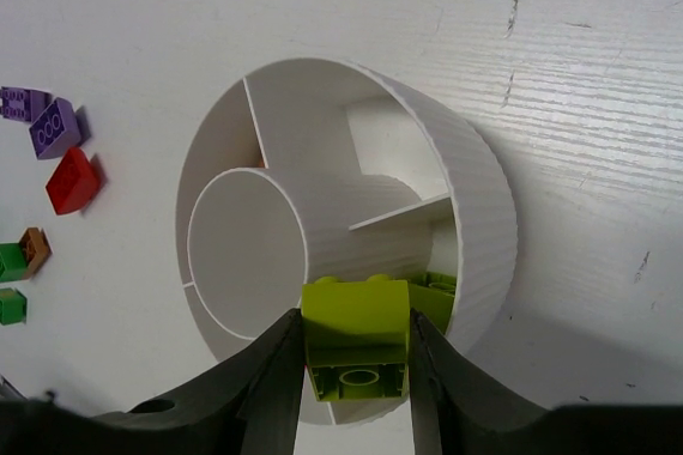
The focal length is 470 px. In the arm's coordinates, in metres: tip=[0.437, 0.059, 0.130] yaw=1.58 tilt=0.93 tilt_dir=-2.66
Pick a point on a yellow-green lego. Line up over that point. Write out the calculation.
Yellow-green lego: pixel (354, 329)
Where the gripper would land: (359, 321)
Offset right in the image: about 0.005 m
Offset up in the image: about -0.001 m
Image right, in the arm's axes = (cos(yaw), sin(yaw)) = (cos(1.58), sin(1.58)) = (-0.009, 1.000)
Image up, in the arm's axes = (-sin(yaw), cos(yaw)) = (-1.000, -0.009)
Move = offset right * image right + offset up * image up = 0.005 * (-0.009, 1.000) + (-0.001) * (-1.000, -0.009) = (0.001, 0.005) m
Target = tip + move = (0.437, 0.059) + (0.001, 0.005) = (0.438, 0.064) m
Length of the move = sqrt(0.001^2 + 0.005^2) = 0.005 m
Lined up to begin with (within 0.02 m)? 0.005 < 0.02, so yes
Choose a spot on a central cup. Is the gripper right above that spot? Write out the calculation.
Central cup: pixel (243, 253)
Where the gripper would land: (359, 321)
Offset right in the image: about -0.072 m
Offset up in the image: about 0.018 m
Image right, in the arm's axes = (cos(yaw), sin(yaw)) = (cos(1.58), sin(1.58)) = (-0.009, 1.000)
Image up, in the arm's axes = (-sin(yaw), cos(yaw)) = (-1.000, -0.009)
Move = offset right * image right + offset up * image up = -0.072 * (-0.009, 1.000) + 0.018 * (-1.000, -0.009) = (-0.017, -0.072) m
Target = tip + move = (0.437, 0.059) + (-0.017, -0.072) = (0.420, -0.013) m
Length of the move = sqrt((-0.017)^2 + (-0.072)^2) = 0.074 m
Lined up (within 0.02 m)? 0.074 >= 0.02, so no
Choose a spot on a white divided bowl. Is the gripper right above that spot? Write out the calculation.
White divided bowl: pixel (477, 232)
Where the gripper would land: (359, 321)
Offset right in the image: about 0.026 m
Offset up in the image: about 0.028 m
Image right, in the arm's axes = (cos(yaw), sin(yaw)) = (cos(1.58), sin(1.58)) = (-0.009, 1.000)
Image up, in the arm's axes = (-sin(yaw), cos(yaw)) = (-1.000, -0.009)
Move = offset right * image right + offset up * image up = 0.026 * (-0.009, 1.000) + 0.028 * (-1.000, -0.009) = (-0.028, 0.026) m
Target = tip + move = (0.437, 0.059) + (-0.028, 0.026) = (0.409, 0.085) m
Length of the move = sqrt((-0.028)^2 + 0.026^2) = 0.038 m
Lined up (within 0.02 m)? 0.038 >= 0.02, so no
